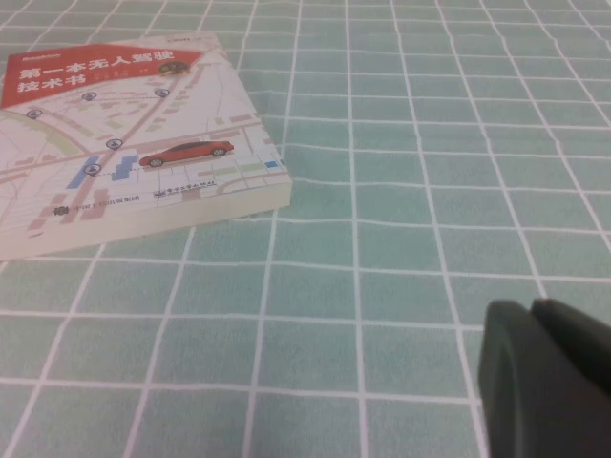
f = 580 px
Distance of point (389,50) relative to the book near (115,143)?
26.7 cm
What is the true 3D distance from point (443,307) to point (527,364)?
20.5 cm
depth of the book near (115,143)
37.6 cm
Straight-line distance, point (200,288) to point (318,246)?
7.0 cm
